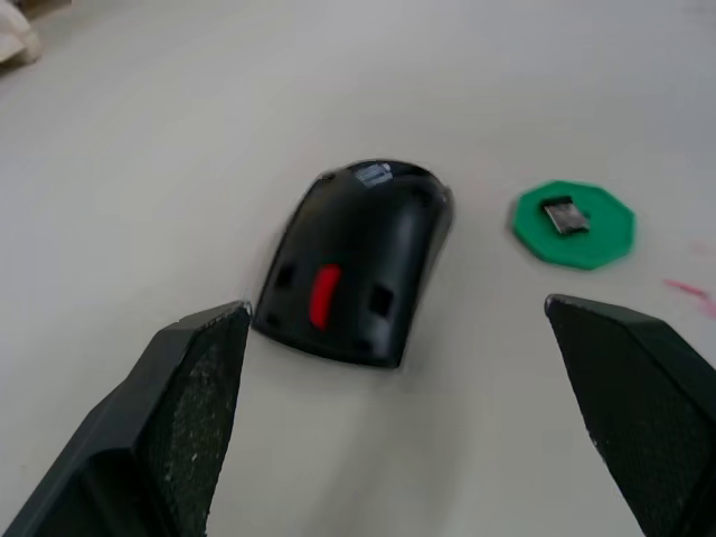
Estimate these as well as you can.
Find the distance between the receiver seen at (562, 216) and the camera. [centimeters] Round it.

18 cm.

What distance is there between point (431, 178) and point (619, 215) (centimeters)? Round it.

8 cm.

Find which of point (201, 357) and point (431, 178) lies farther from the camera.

Point (431, 178).

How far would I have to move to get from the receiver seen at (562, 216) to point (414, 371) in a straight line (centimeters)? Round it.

9 cm.

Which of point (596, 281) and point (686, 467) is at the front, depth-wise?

Point (686, 467).

